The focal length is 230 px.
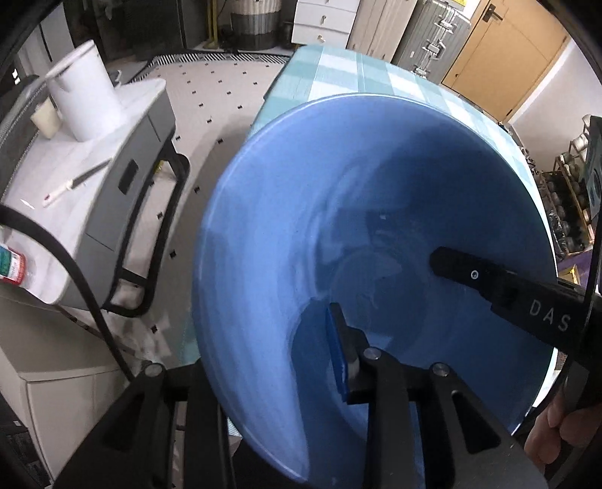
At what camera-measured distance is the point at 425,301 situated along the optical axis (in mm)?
144

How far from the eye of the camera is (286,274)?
0.107 m

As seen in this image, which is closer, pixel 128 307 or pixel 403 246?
pixel 403 246

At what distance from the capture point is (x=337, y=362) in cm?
7.8

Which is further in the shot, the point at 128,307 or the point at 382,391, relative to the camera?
the point at 128,307

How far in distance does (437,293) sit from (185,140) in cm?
95.0

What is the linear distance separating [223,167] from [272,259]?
74.9cm

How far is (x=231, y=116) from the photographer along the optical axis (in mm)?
831

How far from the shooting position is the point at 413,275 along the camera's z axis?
0.148m

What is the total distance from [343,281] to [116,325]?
2.403 ft

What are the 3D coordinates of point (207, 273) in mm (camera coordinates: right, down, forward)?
(-25, 6, 60)

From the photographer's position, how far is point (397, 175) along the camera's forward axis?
0.128 metres

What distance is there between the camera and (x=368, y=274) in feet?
0.484

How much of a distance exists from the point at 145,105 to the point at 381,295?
588mm

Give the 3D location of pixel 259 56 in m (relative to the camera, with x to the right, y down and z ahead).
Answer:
(-0.247, -1.209, 1.053)

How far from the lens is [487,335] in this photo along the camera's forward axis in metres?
0.102

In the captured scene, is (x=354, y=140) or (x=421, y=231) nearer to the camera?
(x=354, y=140)

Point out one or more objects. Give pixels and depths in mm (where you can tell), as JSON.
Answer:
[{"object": "orange door", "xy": [507, 56]}, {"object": "white jug", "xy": [82, 94]}, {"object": "grey cart", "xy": [112, 169], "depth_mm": 321}]
